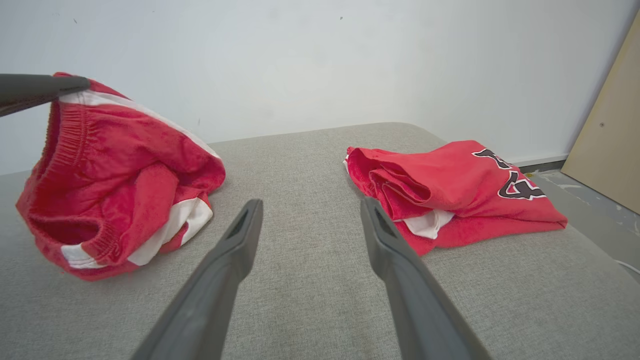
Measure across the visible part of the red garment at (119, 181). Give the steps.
Physical span ≈ 15.0 cm
Edge pixels: (70, 272), (156, 114)
Apparent span = √((156 - 70)² + (272 - 114)²) = 180 px
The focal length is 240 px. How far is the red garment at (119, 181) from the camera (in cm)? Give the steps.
Distance = focal length · physical span / apparent span = 240 · 15.0 / 180 = 20.0 cm
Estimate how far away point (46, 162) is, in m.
0.175
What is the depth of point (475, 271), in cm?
21.2
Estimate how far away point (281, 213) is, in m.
0.268
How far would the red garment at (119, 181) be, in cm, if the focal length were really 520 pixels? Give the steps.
Distance = focal length · physical span / apparent span = 520 · 15.0 / 180 = 43.3 cm
